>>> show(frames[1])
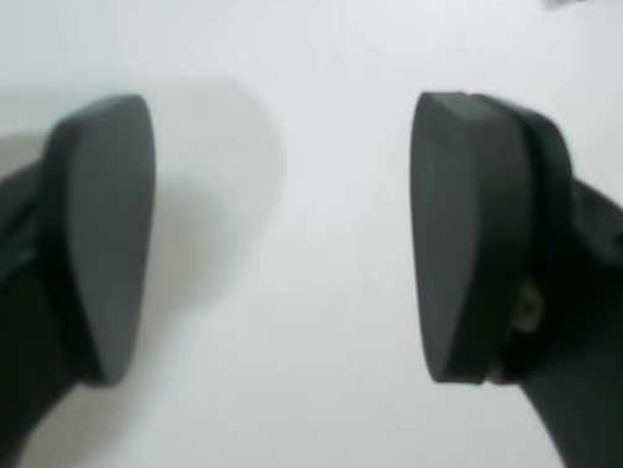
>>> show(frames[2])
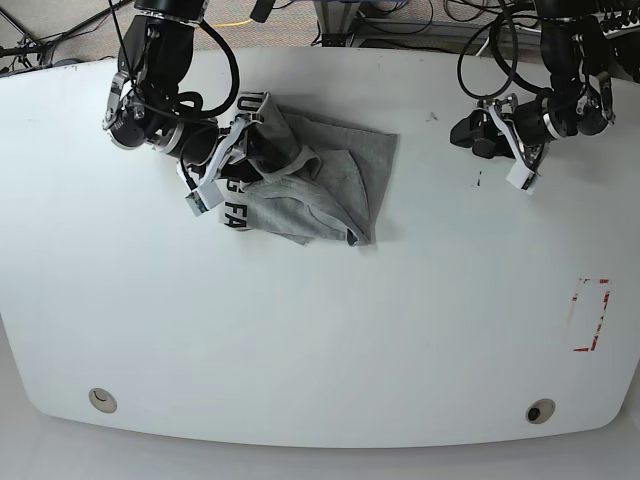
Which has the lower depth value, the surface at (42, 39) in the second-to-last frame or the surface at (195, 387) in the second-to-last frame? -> surface at (42, 39) in the second-to-last frame
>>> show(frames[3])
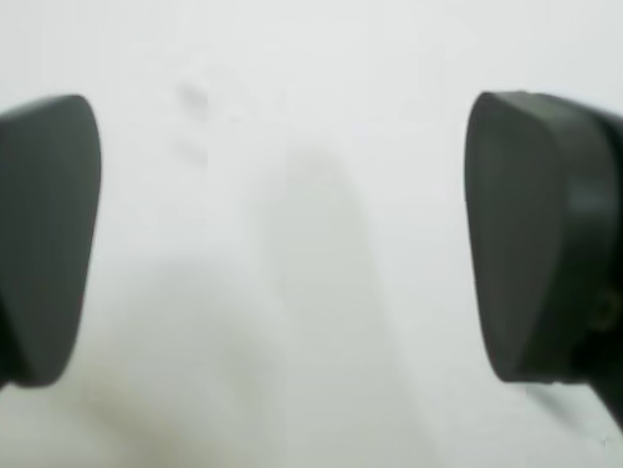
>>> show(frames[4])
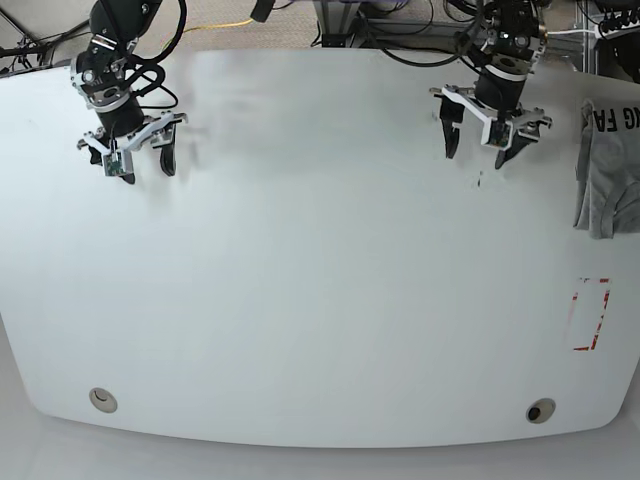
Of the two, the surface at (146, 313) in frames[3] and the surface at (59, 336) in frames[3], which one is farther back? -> surface at (146, 313) in frames[3]
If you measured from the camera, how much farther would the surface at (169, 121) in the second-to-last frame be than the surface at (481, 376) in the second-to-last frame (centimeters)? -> 2.9
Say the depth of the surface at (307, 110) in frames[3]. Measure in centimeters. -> 18.6
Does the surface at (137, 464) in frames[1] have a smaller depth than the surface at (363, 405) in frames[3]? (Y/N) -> Y
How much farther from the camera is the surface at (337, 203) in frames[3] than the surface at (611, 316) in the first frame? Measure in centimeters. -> 10.1
